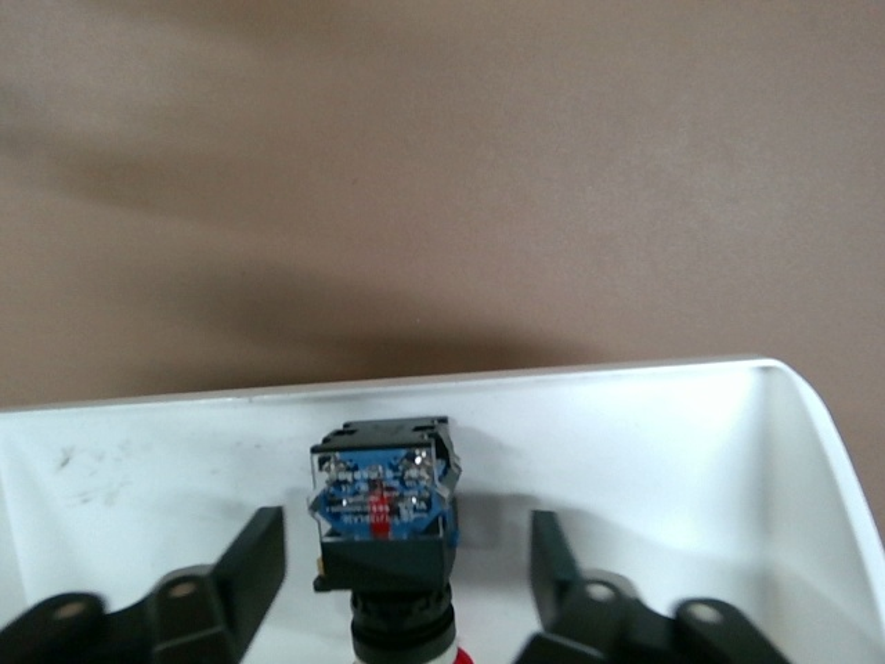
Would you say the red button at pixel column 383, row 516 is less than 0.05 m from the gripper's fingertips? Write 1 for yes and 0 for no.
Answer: 1
